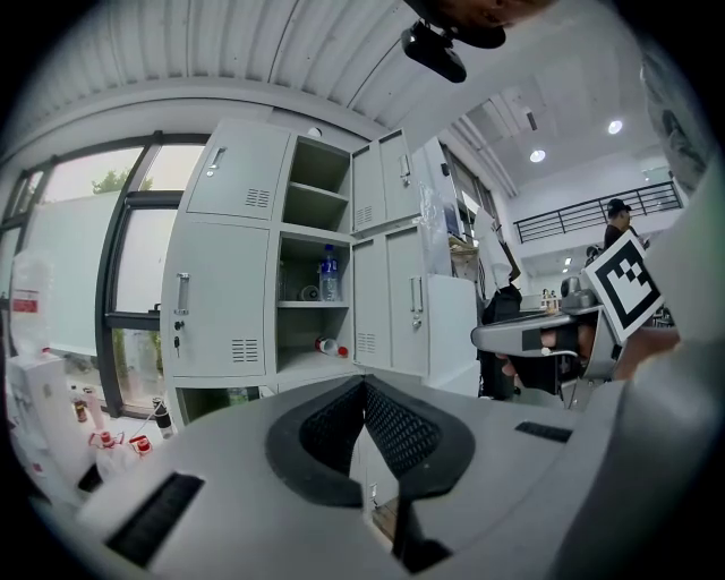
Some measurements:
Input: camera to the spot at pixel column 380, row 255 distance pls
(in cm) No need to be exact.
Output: Around 53 cm.
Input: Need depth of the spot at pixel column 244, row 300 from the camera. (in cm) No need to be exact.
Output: Around 41 cm.
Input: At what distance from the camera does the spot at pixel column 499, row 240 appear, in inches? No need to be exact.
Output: Around 46 in.
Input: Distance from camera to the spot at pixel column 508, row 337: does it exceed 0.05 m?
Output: Yes.
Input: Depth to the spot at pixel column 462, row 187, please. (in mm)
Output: Around 3206 mm.
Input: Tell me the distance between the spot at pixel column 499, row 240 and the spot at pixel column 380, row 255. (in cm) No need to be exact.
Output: Around 130 cm.
